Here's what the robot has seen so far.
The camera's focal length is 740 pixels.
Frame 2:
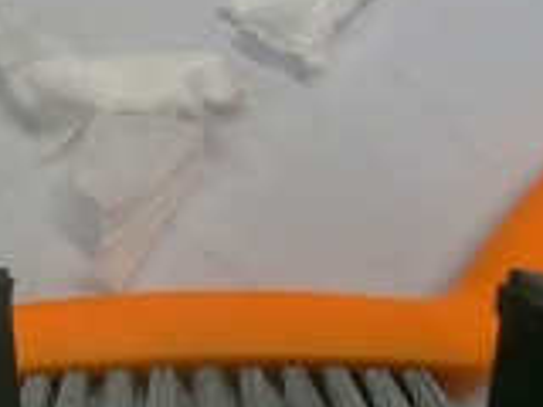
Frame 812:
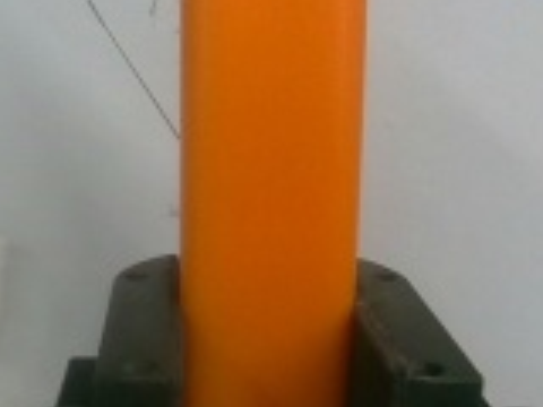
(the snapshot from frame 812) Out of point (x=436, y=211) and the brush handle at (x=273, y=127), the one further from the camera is point (x=436, y=211).
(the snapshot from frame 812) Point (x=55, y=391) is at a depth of 7.4 inches.
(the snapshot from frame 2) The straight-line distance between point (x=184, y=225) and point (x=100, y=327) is 1.7 inches.
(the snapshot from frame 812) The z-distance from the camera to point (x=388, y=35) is 10.6 inches.
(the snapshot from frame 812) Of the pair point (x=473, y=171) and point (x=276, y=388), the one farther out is point (x=473, y=171).
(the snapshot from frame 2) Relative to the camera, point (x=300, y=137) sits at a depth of 7.7 inches.
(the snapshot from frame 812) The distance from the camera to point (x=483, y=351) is 8.6 inches.
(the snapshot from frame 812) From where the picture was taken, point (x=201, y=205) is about 3.5 inches away.
